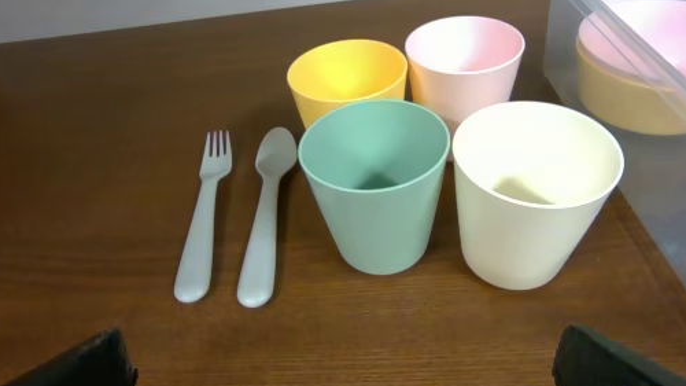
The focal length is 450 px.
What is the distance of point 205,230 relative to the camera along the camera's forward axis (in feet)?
1.025

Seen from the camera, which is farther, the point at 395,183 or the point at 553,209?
the point at 395,183

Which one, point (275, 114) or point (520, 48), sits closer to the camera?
point (520, 48)

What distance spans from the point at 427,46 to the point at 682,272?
8.14 inches

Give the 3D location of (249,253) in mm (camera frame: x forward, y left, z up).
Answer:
(291, 61, -39)

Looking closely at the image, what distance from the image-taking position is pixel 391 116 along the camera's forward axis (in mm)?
258

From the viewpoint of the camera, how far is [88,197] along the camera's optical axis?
36.3cm

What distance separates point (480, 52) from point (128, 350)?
300 millimetres

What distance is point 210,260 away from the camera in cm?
29.5

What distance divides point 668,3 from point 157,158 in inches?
17.22

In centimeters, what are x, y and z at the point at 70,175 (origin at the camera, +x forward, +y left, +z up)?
(38.7, 23.6, 1.6)

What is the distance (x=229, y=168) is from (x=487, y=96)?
20.3 cm

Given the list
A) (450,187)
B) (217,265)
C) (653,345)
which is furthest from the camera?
(450,187)

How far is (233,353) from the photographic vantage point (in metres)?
0.250

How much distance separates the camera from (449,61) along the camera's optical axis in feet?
1.066

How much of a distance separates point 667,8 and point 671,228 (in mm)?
205

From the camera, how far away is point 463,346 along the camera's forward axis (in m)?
0.235

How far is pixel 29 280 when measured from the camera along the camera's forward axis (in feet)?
1.009

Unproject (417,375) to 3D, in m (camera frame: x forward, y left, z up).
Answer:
(0.227, -0.038, -0.094)

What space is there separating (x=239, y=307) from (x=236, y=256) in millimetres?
40

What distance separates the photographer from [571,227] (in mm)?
198

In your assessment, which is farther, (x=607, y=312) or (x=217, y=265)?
(x=217, y=265)

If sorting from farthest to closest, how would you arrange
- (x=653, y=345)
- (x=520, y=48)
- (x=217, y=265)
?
(x=217, y=265)
(x=520, y=48)
(x=653, y=345)
